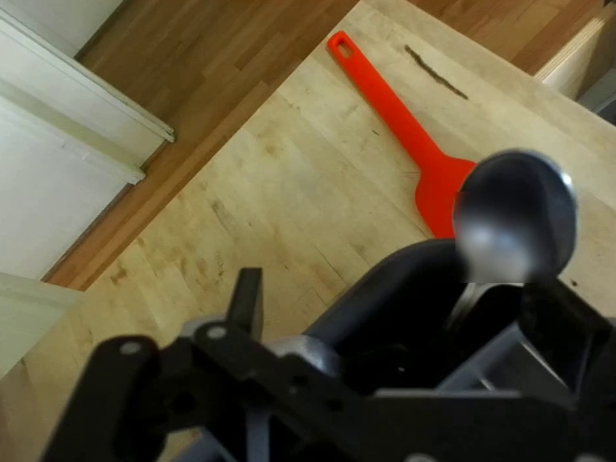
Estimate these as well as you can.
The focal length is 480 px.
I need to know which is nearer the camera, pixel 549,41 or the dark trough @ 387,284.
dark trough @ 387,284
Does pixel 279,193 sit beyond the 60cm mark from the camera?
no
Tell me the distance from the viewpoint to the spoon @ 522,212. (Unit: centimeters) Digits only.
15.5
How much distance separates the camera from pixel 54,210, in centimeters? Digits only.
179.9
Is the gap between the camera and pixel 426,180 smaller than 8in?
no
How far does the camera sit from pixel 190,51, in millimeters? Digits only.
2012
